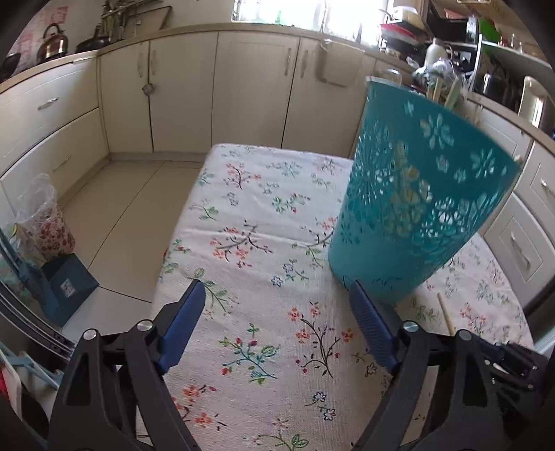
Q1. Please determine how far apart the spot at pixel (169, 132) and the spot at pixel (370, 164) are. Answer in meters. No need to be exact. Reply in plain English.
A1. Approximately 1.17 metres.

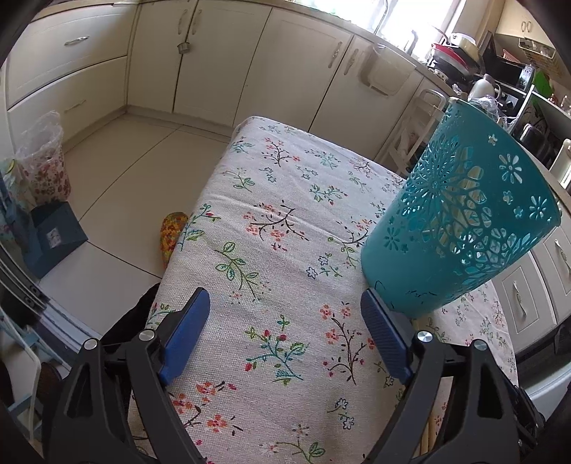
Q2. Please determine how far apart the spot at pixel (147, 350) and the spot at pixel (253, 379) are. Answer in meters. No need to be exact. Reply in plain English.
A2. Approximately 0.06 metres.

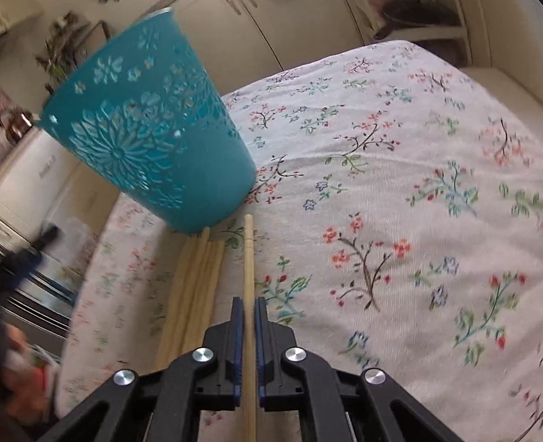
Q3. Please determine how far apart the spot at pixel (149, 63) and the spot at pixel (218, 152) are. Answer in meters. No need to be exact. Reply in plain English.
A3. Approximately 0.08 metres.

